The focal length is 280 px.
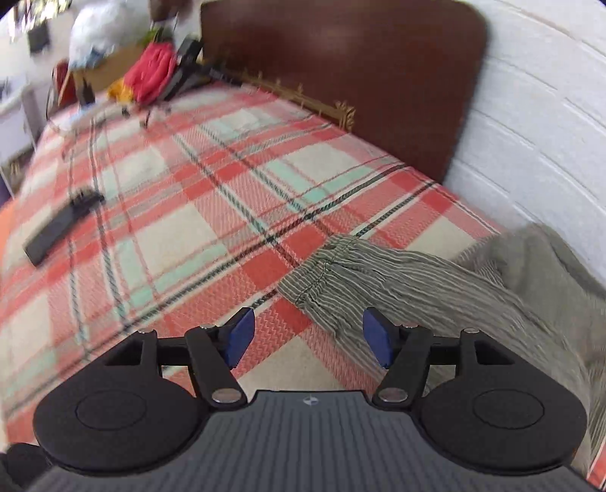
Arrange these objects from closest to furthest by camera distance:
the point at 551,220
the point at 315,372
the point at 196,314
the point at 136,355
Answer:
the point at 136,355, the point at 315,372, the point at 196,314, the point at 551,220

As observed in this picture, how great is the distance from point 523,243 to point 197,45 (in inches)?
28.71

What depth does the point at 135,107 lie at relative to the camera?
541 mm

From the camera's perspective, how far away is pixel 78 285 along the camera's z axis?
220 mm

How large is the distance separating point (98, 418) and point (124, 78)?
89.0 cm

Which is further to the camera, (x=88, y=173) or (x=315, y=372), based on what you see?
(x=88, y=173)

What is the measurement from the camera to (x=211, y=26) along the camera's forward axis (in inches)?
24.21

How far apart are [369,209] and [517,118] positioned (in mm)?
216

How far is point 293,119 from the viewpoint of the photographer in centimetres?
45.3

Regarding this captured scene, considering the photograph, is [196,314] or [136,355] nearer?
[136,355]

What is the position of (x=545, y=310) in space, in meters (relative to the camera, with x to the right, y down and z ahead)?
(0.212, 0.059, 0.184)

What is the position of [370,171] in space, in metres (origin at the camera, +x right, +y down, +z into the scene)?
(0.077, -0.095, 0.350)

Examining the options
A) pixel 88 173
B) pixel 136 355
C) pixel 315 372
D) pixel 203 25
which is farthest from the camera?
pixel 203 25

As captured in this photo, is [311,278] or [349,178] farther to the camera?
[349,178]

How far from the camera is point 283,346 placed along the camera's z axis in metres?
0.202

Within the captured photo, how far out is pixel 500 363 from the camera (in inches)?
2.59

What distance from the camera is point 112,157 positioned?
38.8 cm

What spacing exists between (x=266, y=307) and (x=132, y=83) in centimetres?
73.7

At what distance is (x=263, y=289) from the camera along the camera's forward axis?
23.4 centimetres

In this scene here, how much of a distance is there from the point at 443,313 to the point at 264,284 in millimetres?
147

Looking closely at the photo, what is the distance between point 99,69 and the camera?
0.728 metres

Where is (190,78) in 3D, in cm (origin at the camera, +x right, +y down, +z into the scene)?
(-30.2, -41.8, 57.6)

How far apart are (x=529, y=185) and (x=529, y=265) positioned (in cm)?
12.4
